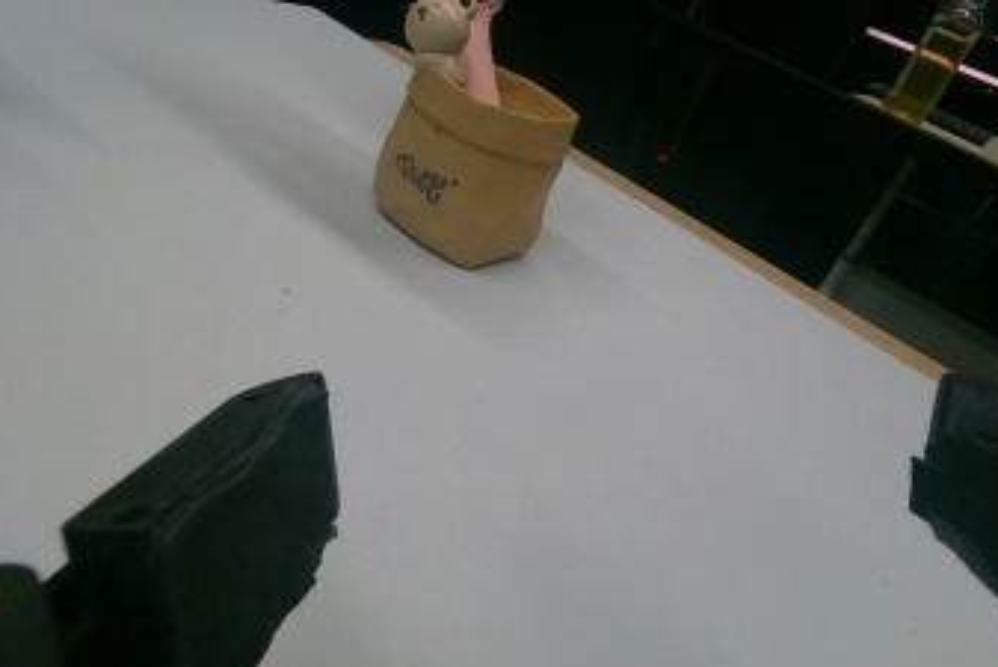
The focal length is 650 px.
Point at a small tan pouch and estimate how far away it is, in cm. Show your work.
Position in the image: (472, 155)
Endpoints: (390, 128), (546, 194)
Span in pixels = √((546 - 390)² + (194 - 128)²) = 169 px
Physical span ≈ 7.7 cm
Depth = focal length × physical span / span in pixels = 650 × 7.7 / 169 = 29.6 cm
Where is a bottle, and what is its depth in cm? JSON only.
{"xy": [952, 37], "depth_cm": 107.4}
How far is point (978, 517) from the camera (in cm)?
7.6
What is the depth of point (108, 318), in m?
0.201
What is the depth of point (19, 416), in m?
0.163
